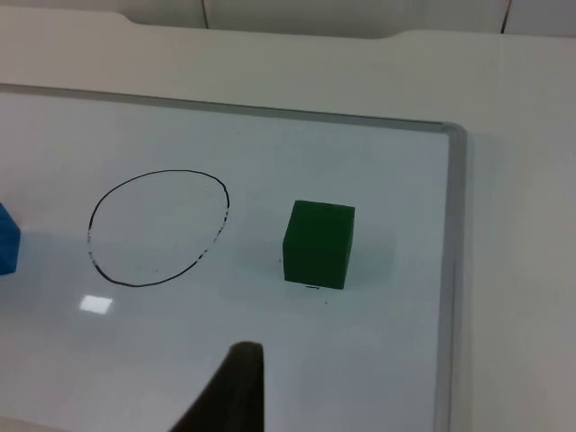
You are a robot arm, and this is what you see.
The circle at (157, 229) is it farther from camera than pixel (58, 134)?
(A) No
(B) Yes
(A) No

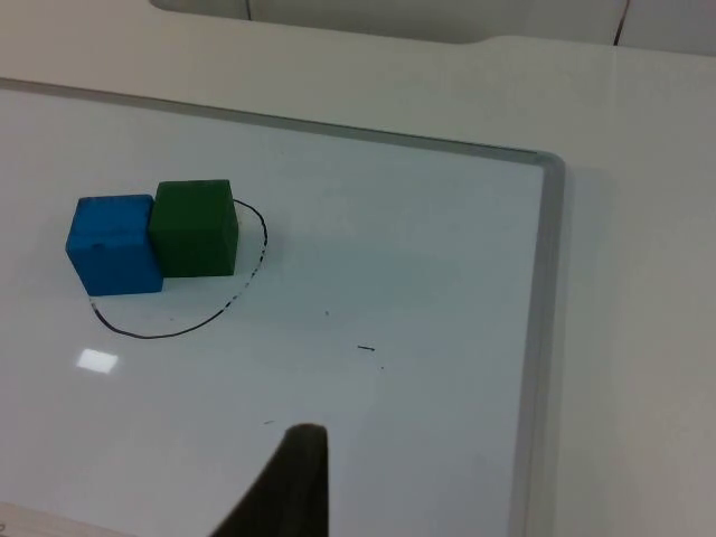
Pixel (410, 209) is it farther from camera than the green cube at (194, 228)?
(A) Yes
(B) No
(A) Yes

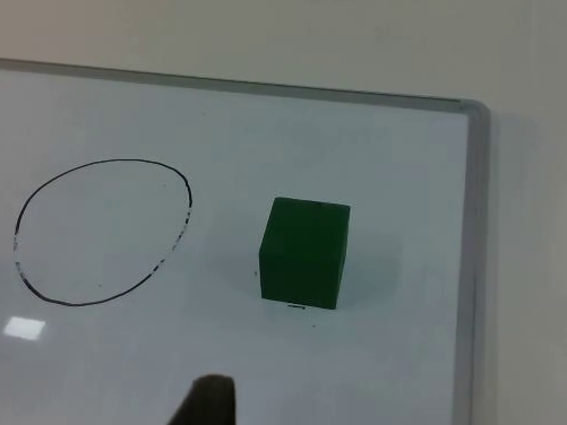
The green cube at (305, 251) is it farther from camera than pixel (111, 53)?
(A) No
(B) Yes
(A) No

